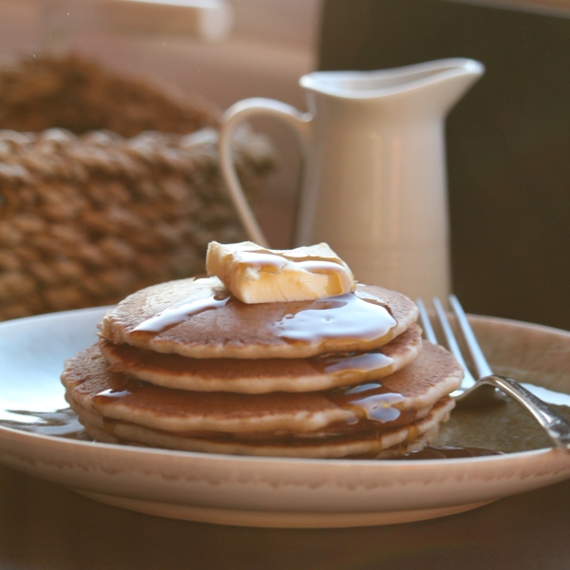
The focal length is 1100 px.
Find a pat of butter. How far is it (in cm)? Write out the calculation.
Position in the image: (278, 272)
Edge pixels: (206, 266), (352, 279)
Size in the image = sqrt((352 - 206)^2 + (279 - 266)^2) = 147 px
Physical size ≈ 4.5 cm
Distance = focal length * physical size / size in the image = 1100 * 4.5 / 147 = 33.7 cm
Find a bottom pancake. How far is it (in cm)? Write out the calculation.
Position in the image: (277, 445)
Edge pixels: (86, 430), (431, 439)
Size in the image = sqrt((431 - 86)^2 + (439 - 430)^2) = 345 px
Physical size ≈ 9.6 cm
Distance = focal length * physical size / size in the image = 1100 * 9.6 / 345 = 30.6 cm
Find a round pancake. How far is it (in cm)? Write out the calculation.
Position in the image: (264, 406)
Edge pixels: (70, 400), (458, 383)
Size in the image = sqrt((458 - 70)^2 + (400 - 383)^2) = 388 px
Physical size ≈ 10.8 cm
Distance = focal length * physical size / size in the image = 1100 * 10.8 / 388 = 30.6 cm
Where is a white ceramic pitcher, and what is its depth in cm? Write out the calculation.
Position in the image: (370, 169)
Edge pixels: (347, 72), (408, 294)
Size in the image = sqrt((408 - 347)^2 + (294 - 72)^2) = 230 px
Physical size ≈ 10.3 cm
Distance = focal length * physical size / size in the image = 1100 * 10.3 / 230 = 49.3 cm
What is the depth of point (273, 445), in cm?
29.7
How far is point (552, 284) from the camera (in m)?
0.574
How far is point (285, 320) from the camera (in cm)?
31.6
